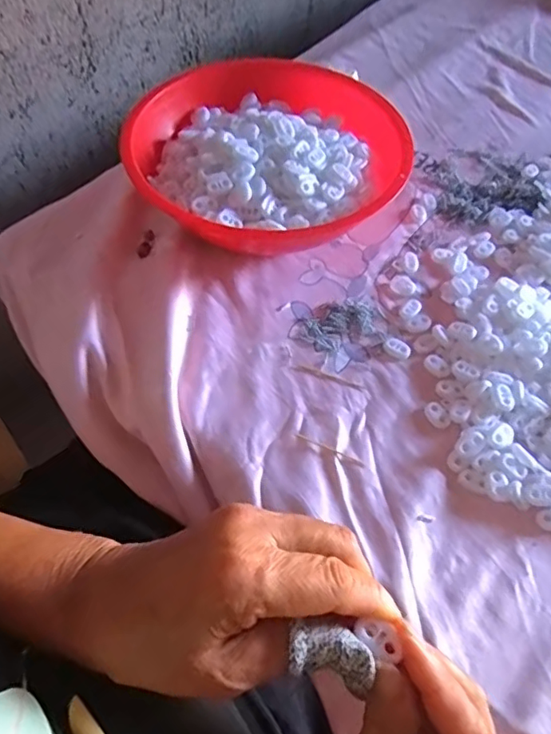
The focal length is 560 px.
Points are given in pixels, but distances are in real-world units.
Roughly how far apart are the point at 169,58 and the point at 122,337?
516 mm

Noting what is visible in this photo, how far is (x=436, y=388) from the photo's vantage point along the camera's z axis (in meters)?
0.441

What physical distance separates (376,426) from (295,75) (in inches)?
14.19

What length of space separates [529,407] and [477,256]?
16.6cm

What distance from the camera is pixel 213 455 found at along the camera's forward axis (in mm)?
408

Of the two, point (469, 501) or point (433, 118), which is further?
point (433, 118)

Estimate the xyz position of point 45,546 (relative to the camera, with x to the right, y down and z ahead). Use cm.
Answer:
(-10.8, 8.4, 26.0)

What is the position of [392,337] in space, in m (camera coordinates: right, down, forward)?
(0.097, -0.024, 0.464)

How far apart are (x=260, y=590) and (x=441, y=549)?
201 millimetres

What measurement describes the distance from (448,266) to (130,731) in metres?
0.430

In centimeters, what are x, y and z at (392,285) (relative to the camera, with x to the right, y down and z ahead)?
(10.5, -7.4, 50.1)

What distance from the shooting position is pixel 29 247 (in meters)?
0.508

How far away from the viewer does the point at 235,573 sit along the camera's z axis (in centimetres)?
21.3

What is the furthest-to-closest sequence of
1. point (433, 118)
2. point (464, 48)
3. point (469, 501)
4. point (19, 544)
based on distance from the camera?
point (464, 48), point (433, 118), point (469, 501), point (19, 544)

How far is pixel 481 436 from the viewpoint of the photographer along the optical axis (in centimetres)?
40.5

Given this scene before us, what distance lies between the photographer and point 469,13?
30.61 inches

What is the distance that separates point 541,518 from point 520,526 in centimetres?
1.6

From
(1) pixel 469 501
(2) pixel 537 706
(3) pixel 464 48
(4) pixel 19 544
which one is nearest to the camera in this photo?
(4) pixel 19 544

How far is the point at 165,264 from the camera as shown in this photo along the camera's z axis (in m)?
0.495

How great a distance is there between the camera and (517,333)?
0.451m

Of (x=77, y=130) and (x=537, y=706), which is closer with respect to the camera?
(x=537, y=706)

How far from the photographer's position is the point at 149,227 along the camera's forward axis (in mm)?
522

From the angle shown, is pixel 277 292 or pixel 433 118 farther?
pixel 433 118
